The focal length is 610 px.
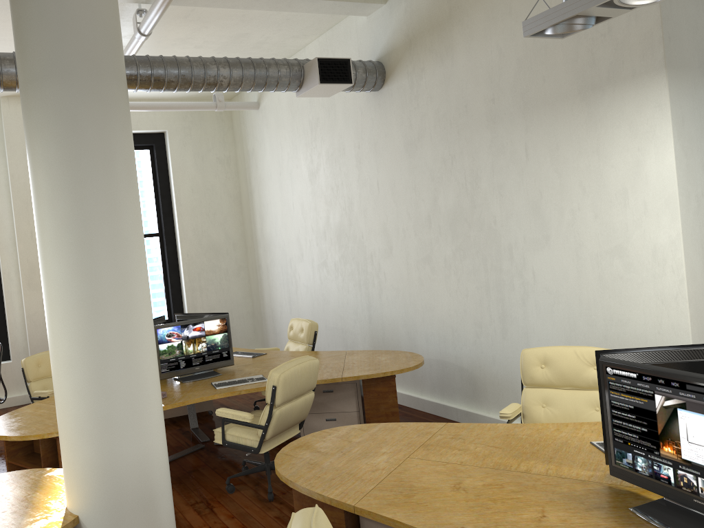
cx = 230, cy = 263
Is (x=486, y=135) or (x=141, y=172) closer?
(x=486, y=135)

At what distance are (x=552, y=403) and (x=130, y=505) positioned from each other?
9.49 feet

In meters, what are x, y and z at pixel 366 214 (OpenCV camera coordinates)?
(1.58, -0.58, 7.08)

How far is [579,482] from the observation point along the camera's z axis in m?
2.65

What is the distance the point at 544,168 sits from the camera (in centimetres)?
483

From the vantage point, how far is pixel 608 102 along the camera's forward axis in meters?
4.29

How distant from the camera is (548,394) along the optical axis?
4100 millimetres

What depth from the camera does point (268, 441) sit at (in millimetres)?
4646

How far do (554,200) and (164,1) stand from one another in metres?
3.52

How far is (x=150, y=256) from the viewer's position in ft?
59.8

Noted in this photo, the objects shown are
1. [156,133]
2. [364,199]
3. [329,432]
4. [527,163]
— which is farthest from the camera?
[156,133]

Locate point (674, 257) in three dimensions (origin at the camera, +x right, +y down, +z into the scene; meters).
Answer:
(2.91, -0.04, 3.99)

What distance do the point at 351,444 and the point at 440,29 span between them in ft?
13.5

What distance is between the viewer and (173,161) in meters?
9.88

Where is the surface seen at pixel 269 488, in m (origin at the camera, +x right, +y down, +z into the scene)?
(0.29, 1.67, 4.55)

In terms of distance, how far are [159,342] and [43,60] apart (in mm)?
3289

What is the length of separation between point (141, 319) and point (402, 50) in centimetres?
463

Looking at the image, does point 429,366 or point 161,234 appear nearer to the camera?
point 429,366

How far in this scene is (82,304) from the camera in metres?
2.79

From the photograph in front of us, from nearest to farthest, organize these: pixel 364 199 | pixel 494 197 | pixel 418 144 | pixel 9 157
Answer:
pixel 494 197, pixel 418 144, pixel 364 199, pixel 9 157

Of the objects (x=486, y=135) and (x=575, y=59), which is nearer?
(x=575, y=59)

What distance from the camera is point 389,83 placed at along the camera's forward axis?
254 inches

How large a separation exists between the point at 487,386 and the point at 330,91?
3239 millimetres
